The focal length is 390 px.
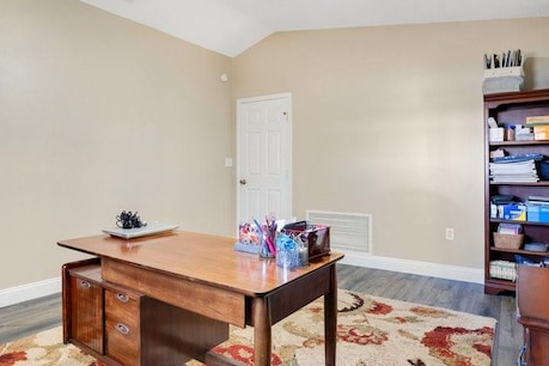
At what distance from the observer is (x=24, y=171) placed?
10.2ft

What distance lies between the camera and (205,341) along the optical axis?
75.2 inches

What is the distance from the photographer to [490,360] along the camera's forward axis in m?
2.41

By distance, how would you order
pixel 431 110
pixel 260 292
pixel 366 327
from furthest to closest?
pixel 431 110 → pixel 366 327 → pixel 260 292

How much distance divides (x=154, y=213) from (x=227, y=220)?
1.30 m

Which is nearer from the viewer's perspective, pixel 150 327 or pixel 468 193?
pixel 150 327

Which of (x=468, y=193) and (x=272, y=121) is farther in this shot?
(x=272, y=121)

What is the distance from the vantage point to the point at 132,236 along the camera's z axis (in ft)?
6.44

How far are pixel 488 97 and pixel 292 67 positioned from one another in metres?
2.21

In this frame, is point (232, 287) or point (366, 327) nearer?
point (232, 287)

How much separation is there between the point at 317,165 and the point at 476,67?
6.15ft

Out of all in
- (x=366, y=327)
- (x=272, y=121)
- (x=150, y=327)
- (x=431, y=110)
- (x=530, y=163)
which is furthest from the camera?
(x=272, y=121)

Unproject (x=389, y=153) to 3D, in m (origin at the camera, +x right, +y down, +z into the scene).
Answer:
(1.21, -0.32, 4.30)

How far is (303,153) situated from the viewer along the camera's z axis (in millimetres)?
4831

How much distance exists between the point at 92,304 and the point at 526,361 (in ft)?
5.33

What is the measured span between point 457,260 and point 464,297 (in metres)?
0.58

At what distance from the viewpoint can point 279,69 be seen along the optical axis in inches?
195

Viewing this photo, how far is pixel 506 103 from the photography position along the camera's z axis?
3540 millimetres

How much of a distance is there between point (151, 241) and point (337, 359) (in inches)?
50.8

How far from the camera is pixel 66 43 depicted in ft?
11.0

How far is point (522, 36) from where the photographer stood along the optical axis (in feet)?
11.9

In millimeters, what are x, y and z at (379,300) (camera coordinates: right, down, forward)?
(859, 970, 3366)

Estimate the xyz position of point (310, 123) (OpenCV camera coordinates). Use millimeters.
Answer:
(422, -720, 4775)
